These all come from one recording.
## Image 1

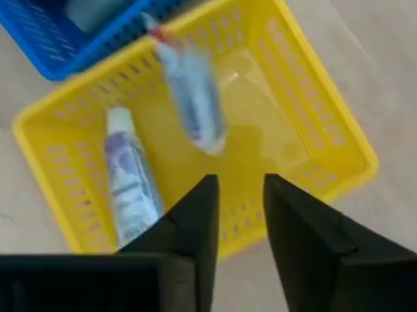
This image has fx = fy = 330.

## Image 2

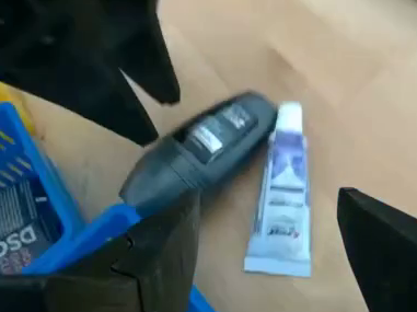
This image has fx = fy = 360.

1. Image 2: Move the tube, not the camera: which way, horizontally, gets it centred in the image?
left
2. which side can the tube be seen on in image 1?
left
